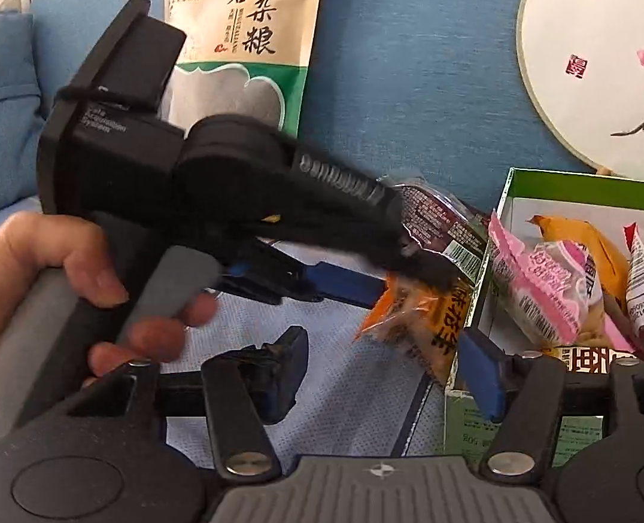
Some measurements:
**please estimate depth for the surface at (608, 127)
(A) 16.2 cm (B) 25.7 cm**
B

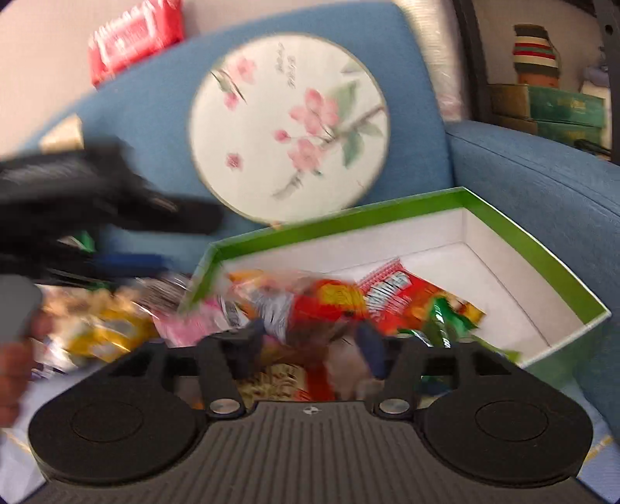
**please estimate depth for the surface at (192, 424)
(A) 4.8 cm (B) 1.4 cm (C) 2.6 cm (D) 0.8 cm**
A

